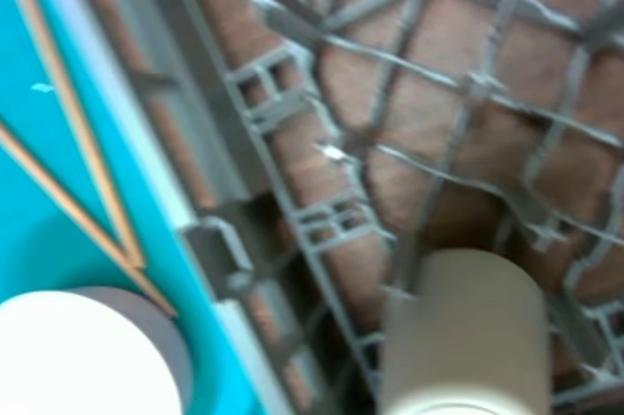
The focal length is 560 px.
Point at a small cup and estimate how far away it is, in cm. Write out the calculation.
Location: (465, 357)
Edge pixels: (383, 378), (549, 378)
Span in the image = 549 - 383 = 166 px
Physical span: about 5.9 cm
Depth = focal length * physical span / span in the image = 560 * 5.9 / 166 = 19.9 cm
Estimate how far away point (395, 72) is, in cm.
25.3
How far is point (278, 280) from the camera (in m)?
0.239
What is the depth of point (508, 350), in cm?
19.4
